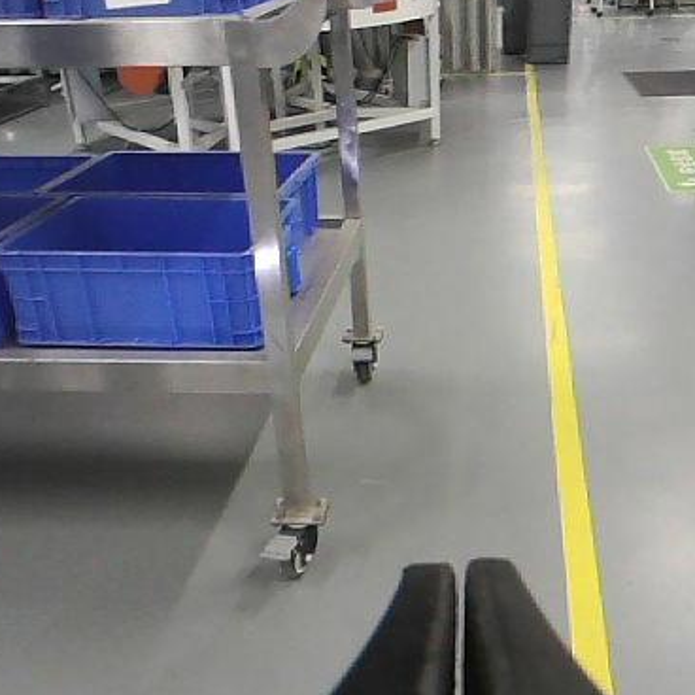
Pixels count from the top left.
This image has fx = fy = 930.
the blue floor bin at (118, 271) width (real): 0.40 metres
